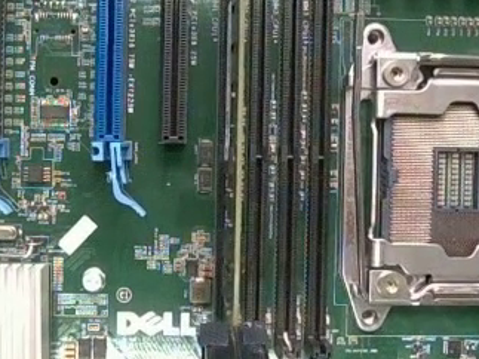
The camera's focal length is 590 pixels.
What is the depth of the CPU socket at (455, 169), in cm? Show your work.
Real span ≈ 8.3 cm
Opposite edges: (455, 55), (455, 304)
Span in pixels = 304 − 55 = 249 px
Depth = focal length × real span / span in pixels = 590 × 8.3 / 249 = 19.7 cm
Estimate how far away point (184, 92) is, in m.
0.192
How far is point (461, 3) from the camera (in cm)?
19.8
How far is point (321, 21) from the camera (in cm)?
19.4
